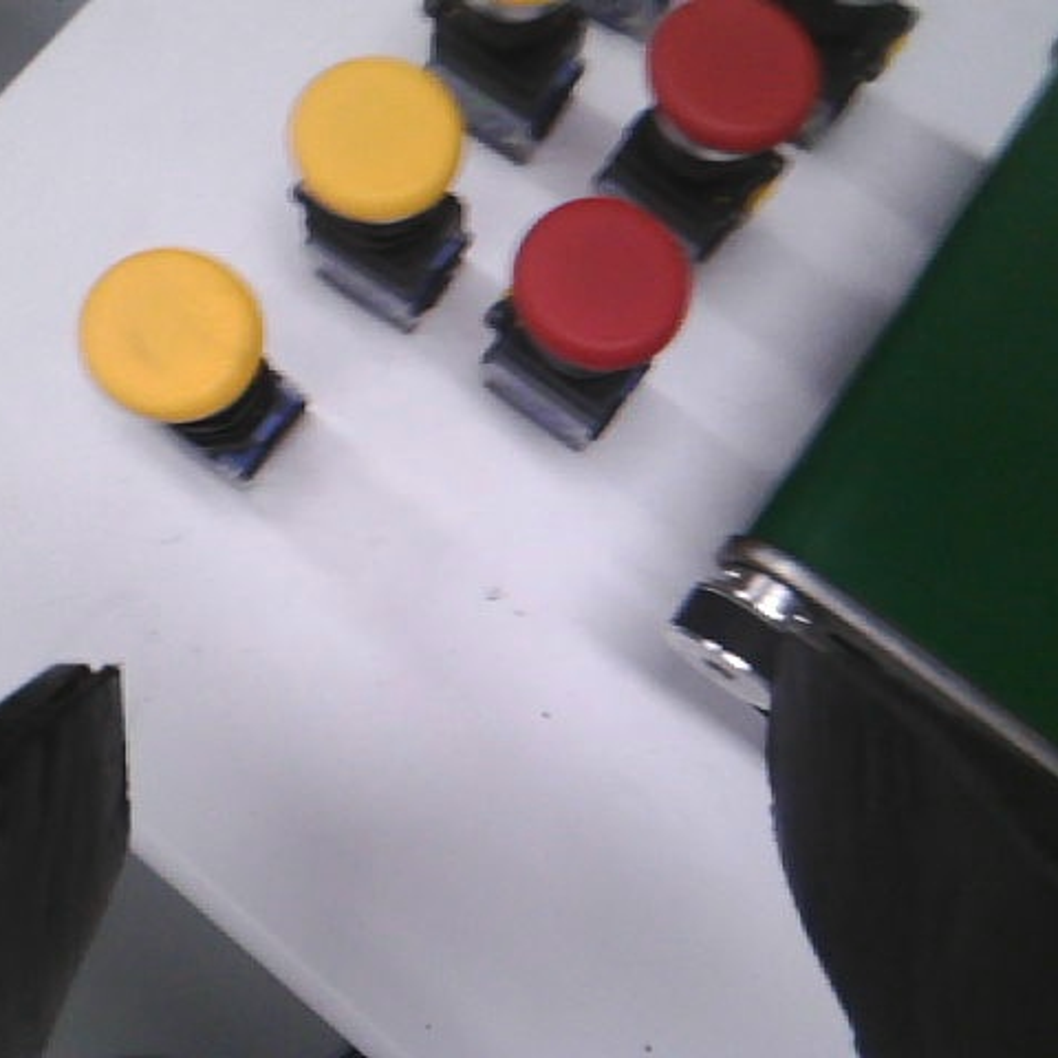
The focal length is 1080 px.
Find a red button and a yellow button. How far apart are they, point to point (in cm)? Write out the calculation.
Red button: at (602, 276), depth ≈ 22.8 cm
Yellow button: at (378, 122), depth ≈ 23.5 cm
Offset in the image plane ≈ 5.9 cm
Depth offset = 23.5 − 22.8 = 0.7 cm
Distance = √(offset in the image plane² + depth offset²) = √(5.9² + 0.7²) = 5.9 cm
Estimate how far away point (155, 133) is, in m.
0.315
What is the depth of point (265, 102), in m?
0.318
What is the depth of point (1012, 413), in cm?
23.0
